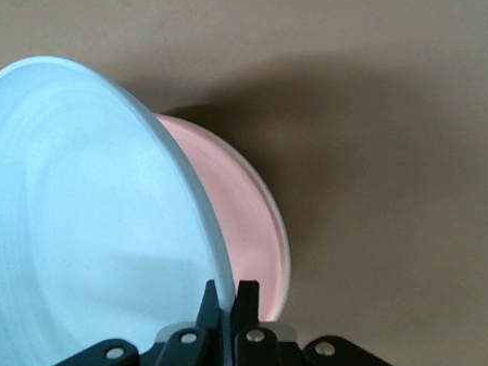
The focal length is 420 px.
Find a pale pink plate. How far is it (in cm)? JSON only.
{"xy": [241, 214], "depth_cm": 26.8}
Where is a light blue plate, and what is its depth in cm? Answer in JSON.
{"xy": [73, 226], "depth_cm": 18.7}
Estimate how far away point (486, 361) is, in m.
0.268
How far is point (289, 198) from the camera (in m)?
0.292
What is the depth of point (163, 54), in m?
0.305
